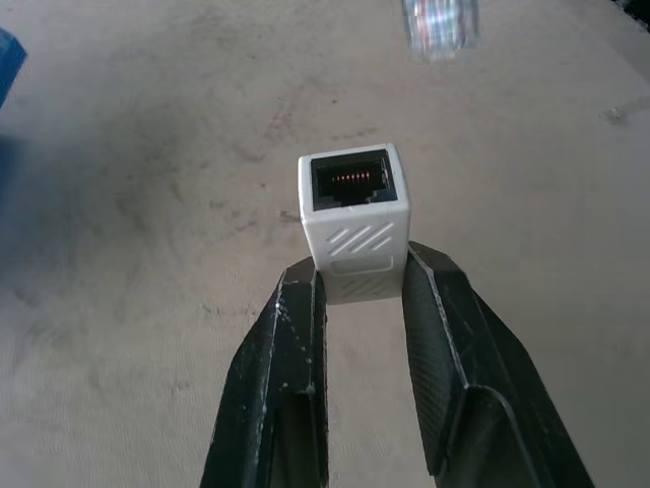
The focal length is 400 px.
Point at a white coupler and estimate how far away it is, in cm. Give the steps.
Position in the image: (354, 218)
Opposite edges: (304, 232), (410, 217)
Size in the image = sqrt((410 - 304)**2 + (232 - 217)**2) = 107 px
Physical size ~ 2.1 cm
Depth = focal length * physical size / size in the image = 400 * 2.1 / 107 = 7.9 cm
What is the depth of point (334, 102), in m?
0.164
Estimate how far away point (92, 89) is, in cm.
17.3
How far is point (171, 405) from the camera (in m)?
0.104
